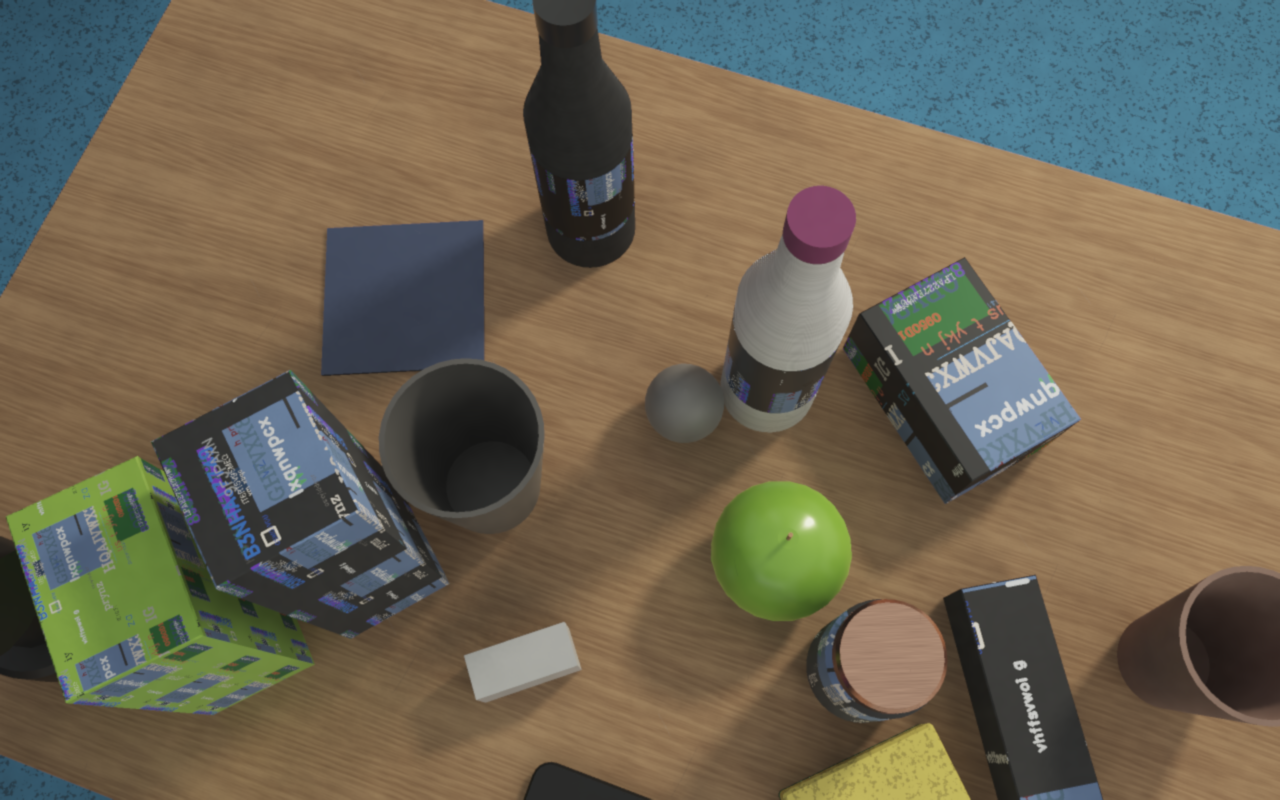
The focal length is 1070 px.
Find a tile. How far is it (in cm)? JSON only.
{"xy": [402, 297], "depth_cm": 70.5}
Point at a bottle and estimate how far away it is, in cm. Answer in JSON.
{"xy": [790, 315], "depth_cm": 52.2}
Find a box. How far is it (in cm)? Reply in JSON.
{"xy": [297, 511], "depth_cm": 45.0}
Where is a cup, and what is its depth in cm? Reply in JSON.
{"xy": [465, 444], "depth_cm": 66.4}
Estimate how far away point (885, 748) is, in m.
0.59
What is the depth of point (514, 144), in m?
0.74
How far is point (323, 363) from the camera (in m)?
0.69
